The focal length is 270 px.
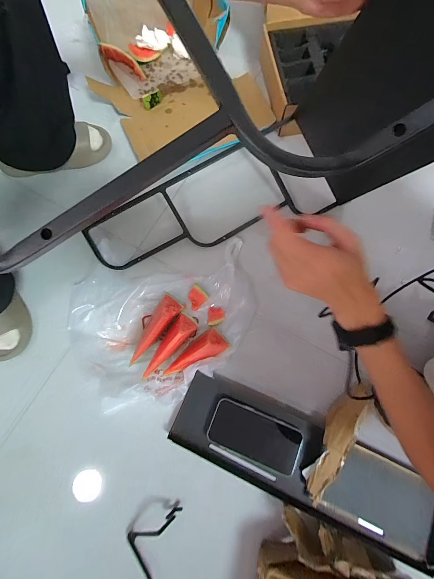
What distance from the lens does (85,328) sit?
1.774ft

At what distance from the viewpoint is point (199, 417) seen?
528 mm

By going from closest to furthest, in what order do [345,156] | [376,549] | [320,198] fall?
[345,156] < [376,549] < [320,198]

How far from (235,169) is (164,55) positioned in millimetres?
410

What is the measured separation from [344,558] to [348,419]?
0.647ft

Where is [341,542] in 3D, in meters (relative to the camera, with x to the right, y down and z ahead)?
(0.202, 0.410, 0.432)

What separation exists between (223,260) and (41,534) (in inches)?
23.31

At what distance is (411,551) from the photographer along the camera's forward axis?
459 millimetres

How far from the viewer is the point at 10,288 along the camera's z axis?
53.2 cm

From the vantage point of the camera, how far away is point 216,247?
58.8 cm

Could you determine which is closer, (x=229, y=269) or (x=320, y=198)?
(x=229, y=269)

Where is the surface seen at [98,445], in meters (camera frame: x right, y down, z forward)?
(-0.326, 0.427, 0.730)

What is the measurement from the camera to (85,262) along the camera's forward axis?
0.55m

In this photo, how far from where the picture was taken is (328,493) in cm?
47.3

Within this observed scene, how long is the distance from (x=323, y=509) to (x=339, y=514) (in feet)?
0.10

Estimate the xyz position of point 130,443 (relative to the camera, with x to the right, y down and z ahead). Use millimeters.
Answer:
(-247, 439, 760)

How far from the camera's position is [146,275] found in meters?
0.56

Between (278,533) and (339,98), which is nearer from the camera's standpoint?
(278,533)

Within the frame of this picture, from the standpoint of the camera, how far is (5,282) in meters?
0.53

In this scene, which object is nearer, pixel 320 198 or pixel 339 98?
pixel 339 98

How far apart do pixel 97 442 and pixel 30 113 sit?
781 mm

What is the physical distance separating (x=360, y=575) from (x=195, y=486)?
0.969 ft

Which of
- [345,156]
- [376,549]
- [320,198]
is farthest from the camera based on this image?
[320,198]
